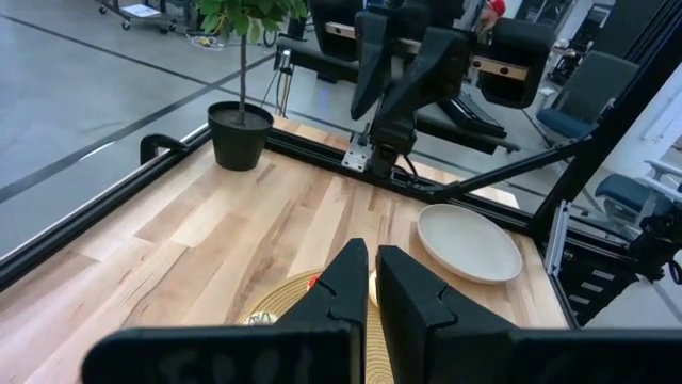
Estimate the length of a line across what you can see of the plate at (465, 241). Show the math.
Physical size: about 19.5 cm
Edge pixels: (419, 219), (520, 270)
Size in pixels = sqrt((520 - 419)^2 + (270 - 219)^2) = 113 px
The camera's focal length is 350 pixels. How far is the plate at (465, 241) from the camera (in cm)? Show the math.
Depth = focal length * physical size / size in pixels = 350 * 19.5 / 113 = 60.4 cm
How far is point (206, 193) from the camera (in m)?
0.586
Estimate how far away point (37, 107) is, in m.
2.172
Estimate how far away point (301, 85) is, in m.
3.640
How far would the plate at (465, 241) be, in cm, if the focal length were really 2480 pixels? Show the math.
Depth = focal length * physical size / size in pixels = 2480 * 19.5 / 113 = 428.0 cm
